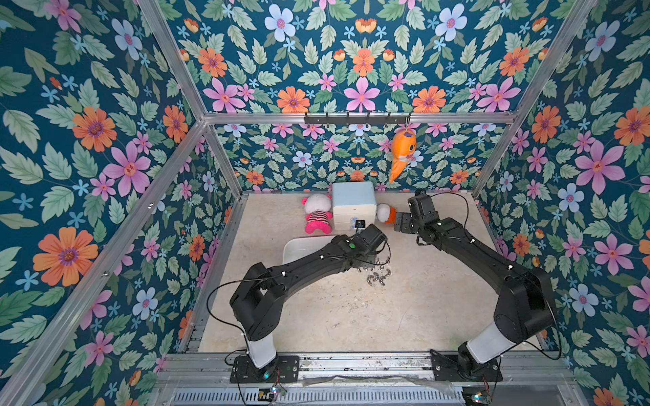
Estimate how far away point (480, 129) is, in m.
1.011
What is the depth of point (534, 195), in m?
0.892
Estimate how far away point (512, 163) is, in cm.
101.2
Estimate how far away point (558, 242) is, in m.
0.798
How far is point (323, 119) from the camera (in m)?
0.933
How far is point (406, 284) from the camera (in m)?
0.927
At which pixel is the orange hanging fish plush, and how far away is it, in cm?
(404, 139), 93.5 cm
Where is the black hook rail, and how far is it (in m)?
(388, 120), 0.934 m
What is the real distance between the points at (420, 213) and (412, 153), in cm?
38.4
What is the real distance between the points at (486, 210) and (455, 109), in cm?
51.2
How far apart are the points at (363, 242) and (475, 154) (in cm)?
77.3
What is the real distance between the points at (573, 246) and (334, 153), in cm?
89.5
